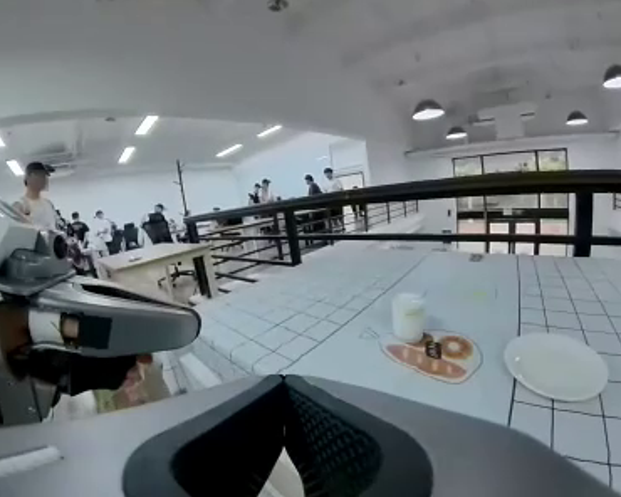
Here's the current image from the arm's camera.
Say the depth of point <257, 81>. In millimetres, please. about 2803 mm
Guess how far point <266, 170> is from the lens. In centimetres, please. about 506.2 cm
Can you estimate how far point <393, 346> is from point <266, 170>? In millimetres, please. about 5112 mm
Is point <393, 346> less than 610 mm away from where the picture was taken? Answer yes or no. yes
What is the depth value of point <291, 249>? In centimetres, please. about 154.9 cm
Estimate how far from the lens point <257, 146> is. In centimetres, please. about 498.9 cm
